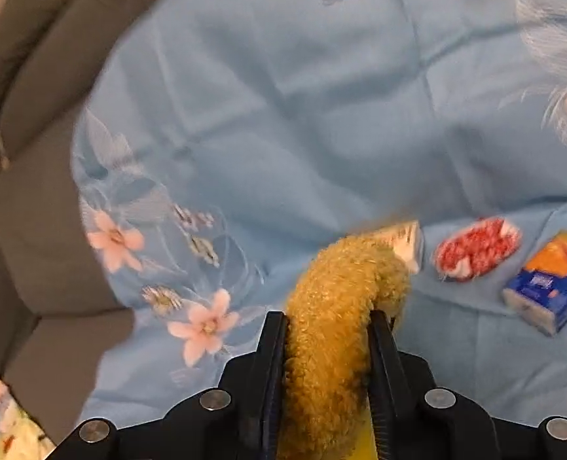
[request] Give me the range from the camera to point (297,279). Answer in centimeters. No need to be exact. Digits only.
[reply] 44
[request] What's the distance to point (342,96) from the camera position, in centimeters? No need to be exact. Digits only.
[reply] 31
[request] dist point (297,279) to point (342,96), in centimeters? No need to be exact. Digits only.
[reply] 21
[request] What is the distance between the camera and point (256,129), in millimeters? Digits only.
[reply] 374
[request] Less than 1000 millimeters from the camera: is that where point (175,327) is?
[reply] yes
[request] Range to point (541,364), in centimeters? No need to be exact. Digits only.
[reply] 21
